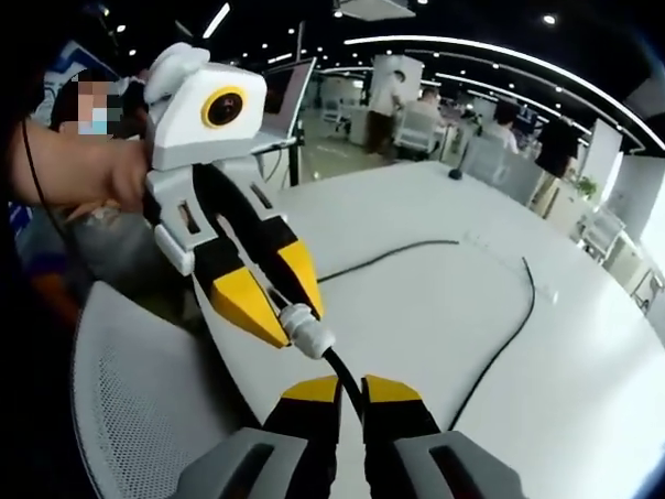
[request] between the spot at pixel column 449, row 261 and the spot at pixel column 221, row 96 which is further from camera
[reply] It would be the spot at pixel column 449, row 261.
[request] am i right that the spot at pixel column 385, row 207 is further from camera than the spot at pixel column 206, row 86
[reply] Yes.
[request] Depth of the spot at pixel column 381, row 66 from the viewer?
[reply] The camera is 3356mm from the spot at pixel column 381, row 66.
